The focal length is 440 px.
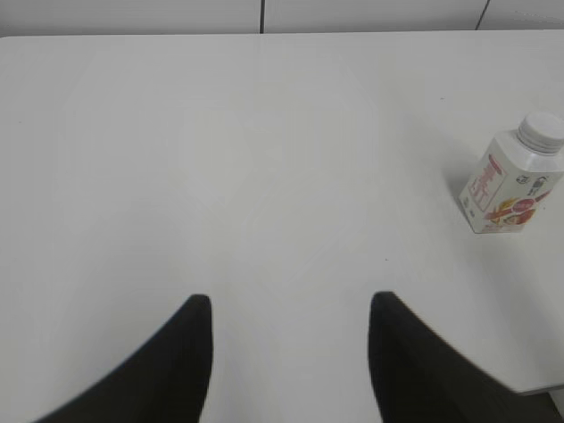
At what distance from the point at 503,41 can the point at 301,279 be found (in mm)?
579

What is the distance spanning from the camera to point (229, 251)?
42.2cm

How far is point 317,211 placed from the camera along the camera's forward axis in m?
0.46

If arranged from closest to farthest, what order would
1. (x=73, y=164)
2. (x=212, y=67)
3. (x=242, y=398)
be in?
(x=242, y=398), (x=73, y=164), (x=212, y=67)

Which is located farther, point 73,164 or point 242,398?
point 73,164

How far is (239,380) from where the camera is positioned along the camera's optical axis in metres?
0.34

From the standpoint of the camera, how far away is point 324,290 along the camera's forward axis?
400 millimetres

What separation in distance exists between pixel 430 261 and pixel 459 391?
1.213ft

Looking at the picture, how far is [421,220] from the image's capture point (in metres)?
0.46

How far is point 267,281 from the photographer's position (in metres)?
0.40

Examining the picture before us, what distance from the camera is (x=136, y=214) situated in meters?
0.45

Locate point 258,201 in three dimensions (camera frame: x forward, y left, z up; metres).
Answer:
(0.465, 0.025, 0.011)

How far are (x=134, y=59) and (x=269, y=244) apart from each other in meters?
0.38

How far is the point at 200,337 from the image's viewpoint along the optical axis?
105 mm

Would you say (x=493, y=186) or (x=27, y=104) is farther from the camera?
(x=27, y=104)

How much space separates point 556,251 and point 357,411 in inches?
10.53

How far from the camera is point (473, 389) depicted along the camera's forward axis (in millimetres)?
75

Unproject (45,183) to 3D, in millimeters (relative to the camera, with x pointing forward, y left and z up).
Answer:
(467, 250, 30)

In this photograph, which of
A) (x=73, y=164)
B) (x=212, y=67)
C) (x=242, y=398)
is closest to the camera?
(x=242, y=398)

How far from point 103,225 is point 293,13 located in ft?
1.53

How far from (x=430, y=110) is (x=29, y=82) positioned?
1.758ft

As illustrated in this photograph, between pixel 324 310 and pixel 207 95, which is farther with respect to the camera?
pixel 207 95

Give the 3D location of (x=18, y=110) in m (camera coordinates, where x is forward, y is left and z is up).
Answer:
(0.543, 0.326, 0.125)
